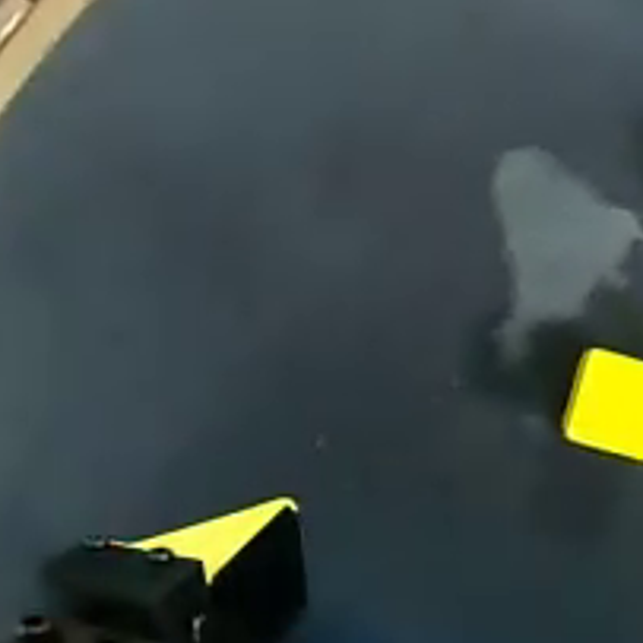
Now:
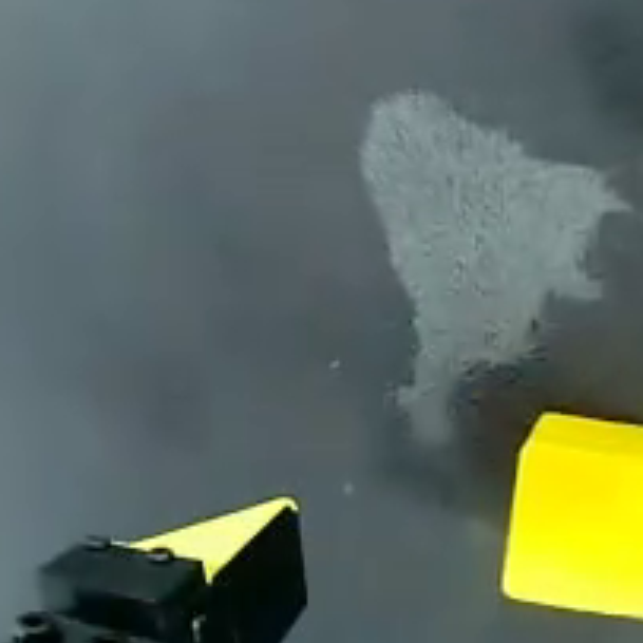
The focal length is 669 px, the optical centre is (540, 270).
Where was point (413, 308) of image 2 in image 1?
[518, 278]
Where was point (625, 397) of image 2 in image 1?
[637, 347]
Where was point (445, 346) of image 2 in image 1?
[534, 303]
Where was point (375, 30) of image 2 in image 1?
[509, 103]
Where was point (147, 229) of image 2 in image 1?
[321, 199]
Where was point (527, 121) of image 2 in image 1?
[597, 179]
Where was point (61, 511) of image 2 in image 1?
[187, 399]
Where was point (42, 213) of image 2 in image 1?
[220, 170]
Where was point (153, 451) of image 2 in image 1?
[296, 354]
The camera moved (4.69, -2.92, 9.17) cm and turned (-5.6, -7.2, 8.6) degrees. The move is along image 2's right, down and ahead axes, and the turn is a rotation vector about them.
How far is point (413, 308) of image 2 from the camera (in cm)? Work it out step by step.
In image 1: (518, 278)
Lens distortion: small
Without the rotation = (518, 278) rotated by (5.6, 7.2, -8.6) degrees = (599, 209)
Shift in x = 599 - 413 = 186 px
Pixels from centre = 599 - 540 = 59 px
Depth = (focal length · move right - pixels from centre · move ahead) / shift = (669 · 4.69 - 59 · 9.17) / 186 = (3137.61 - 541.03) / 186 = 2596.58 / 186 = 14.0 cm
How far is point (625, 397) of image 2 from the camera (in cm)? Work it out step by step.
In image 1: (637, 347)
Lens distortion: small
Without the rotation = (637, 347) rotated by (5.6, 7.2, -8.6) degrees = (730, 261)
Shift in y = 261 - 397 = -136 px
Pixels from centre = 261 - 270 = -9 px
Depth = (focal length · move down - pixels from centre · move ahead) / shift = (669 · (-2.92) - (-9) · 9.17) / (-136) = (-1953.48 - (-82.53)) / (-136) = -1870.95 / (-136) = 13.8 cm
